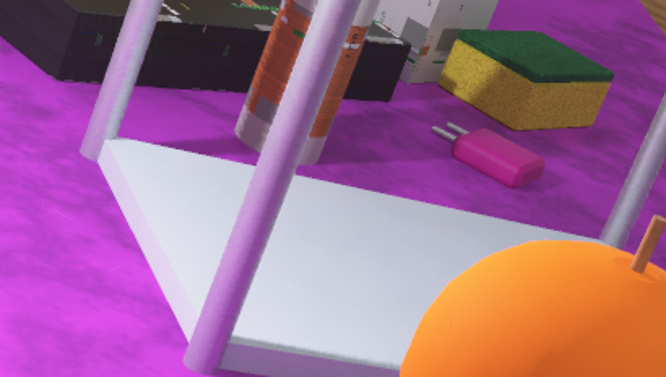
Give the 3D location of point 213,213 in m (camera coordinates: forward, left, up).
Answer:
(0.740, 0.049, -0.010)

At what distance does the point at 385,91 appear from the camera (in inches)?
39.76

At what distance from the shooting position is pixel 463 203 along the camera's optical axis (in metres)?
0.902

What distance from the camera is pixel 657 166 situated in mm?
875

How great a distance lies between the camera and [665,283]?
1.016ft

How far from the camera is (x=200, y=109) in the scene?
0.888 meters

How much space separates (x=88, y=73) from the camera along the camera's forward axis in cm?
85.9

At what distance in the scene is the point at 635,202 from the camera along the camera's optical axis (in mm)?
881

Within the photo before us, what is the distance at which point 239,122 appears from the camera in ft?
2.860

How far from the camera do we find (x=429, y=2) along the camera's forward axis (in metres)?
1.050
